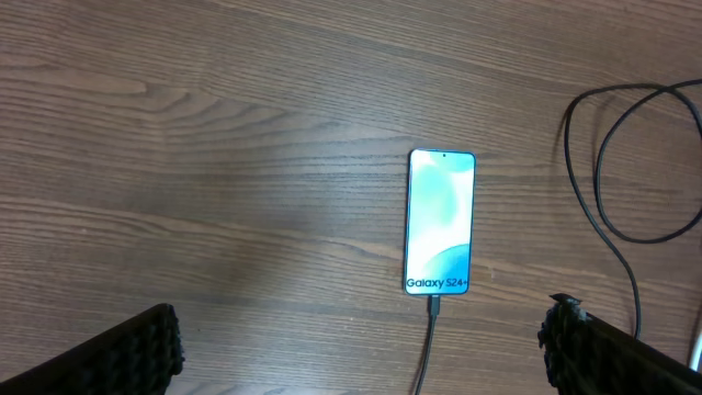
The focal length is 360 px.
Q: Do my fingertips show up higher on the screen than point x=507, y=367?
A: yes
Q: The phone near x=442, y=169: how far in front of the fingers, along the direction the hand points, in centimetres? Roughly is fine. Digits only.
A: 29
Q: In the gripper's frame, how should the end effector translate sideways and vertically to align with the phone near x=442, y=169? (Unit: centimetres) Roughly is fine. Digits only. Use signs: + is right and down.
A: [10, 7]
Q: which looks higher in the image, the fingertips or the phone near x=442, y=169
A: the phone near x=442, y=169
